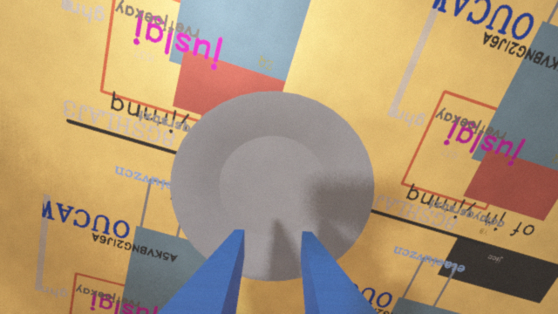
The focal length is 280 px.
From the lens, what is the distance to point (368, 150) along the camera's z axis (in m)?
0.219

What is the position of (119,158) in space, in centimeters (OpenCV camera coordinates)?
(-12.7, 0.1, 22.0)

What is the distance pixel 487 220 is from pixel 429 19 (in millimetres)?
172

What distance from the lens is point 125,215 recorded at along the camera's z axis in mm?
234

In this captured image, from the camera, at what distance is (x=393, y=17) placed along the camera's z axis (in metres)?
0.193

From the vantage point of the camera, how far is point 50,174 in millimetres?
224

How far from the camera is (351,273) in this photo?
249mm

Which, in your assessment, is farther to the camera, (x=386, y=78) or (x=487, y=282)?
(x=487, y=282)

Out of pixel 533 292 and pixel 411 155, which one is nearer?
pixel 411 155

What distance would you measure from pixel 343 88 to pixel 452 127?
9.1 cm

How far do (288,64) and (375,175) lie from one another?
0.112 m

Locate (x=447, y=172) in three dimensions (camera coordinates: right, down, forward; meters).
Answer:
(0.137, 0.012, 0.223)

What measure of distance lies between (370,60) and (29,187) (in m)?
0.291

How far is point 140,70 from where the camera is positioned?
202mm

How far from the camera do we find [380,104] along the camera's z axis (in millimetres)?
209

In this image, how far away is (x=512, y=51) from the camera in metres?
0.199

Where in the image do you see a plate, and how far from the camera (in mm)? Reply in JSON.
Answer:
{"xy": [272, 180], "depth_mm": 221}

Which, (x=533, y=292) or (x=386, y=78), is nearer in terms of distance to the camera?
(x=386, y=78)
